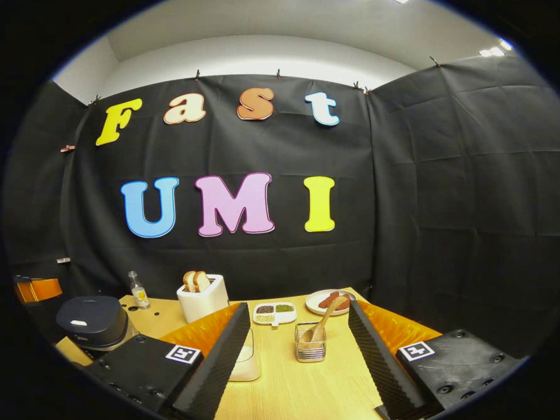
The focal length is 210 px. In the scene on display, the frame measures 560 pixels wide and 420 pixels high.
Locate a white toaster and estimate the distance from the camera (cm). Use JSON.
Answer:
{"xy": [202, 298], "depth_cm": 53.6}

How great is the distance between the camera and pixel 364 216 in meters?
1.063

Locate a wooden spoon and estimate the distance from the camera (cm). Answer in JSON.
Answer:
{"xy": [324, 320], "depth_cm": 40.7}

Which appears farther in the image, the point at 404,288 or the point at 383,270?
the point at 383,270

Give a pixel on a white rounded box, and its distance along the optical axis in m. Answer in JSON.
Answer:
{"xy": [246, 361], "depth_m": 0.314}

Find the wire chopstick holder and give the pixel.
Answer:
[310, 348]

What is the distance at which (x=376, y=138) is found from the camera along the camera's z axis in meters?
1.154

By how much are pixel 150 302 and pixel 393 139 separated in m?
1.658

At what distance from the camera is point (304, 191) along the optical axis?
38.99 inches

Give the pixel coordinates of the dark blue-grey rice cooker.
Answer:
[94,322]

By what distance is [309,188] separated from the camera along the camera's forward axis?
3.253ft

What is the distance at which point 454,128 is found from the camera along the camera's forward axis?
630 millimetres

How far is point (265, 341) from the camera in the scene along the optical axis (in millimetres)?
472

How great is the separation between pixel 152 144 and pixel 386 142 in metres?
1.344

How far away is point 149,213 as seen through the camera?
31.32 inches

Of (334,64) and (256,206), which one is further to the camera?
(334,64)

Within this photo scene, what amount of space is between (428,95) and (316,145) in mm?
813

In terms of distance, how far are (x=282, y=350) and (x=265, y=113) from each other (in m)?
1.166

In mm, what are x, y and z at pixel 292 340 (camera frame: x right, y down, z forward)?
(28, 427, 467)

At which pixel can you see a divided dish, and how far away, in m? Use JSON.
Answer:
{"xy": [274, 312], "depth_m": 0.639}

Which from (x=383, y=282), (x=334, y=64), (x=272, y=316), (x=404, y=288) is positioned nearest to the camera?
(x=272, y=316)

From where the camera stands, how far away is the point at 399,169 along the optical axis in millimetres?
980

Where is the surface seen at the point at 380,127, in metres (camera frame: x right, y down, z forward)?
(0.662, -0.642, 1.136)
